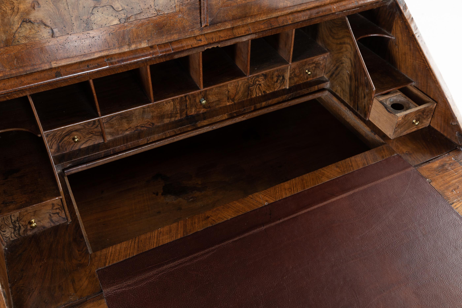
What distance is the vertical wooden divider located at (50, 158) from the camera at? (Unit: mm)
Approximately 1150 millimetres
